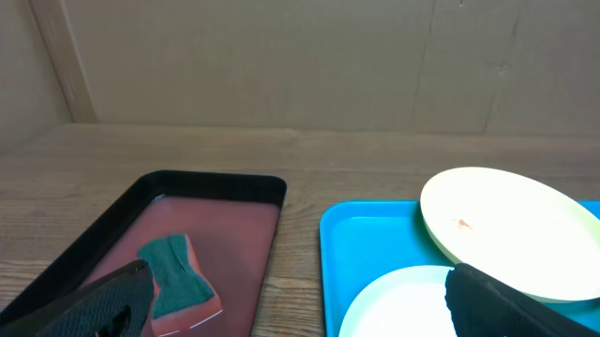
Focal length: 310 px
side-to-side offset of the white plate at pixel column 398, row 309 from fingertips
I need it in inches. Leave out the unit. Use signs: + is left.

-3.3

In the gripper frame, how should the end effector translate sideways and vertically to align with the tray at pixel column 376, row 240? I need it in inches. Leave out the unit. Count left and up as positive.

(-3.3, -5.8)

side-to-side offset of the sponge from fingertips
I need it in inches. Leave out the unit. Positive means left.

+3.6

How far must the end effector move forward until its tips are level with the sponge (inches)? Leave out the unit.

3.8

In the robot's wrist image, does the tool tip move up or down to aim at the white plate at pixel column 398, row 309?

down

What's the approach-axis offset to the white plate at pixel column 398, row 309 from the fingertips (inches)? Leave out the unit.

4.3

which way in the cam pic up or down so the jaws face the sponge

down

